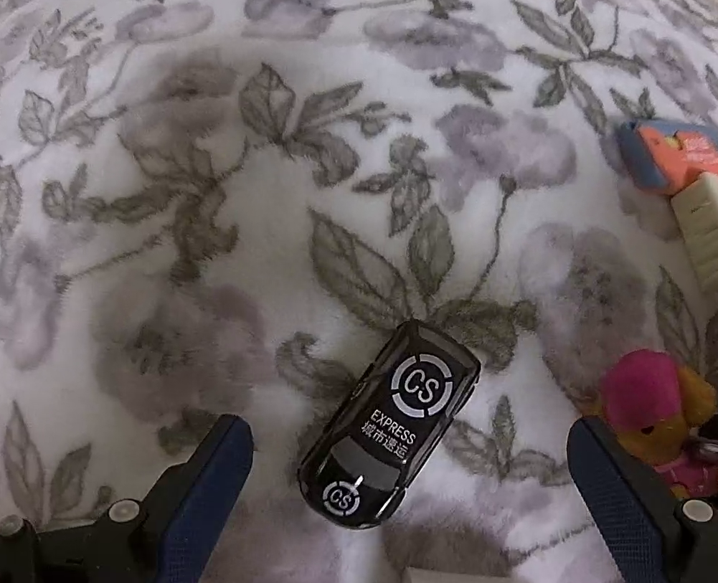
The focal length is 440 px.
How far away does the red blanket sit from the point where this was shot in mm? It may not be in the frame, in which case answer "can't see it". can't see it
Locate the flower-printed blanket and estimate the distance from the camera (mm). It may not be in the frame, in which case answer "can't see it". (137,153), 178 millimeters
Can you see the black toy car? yes
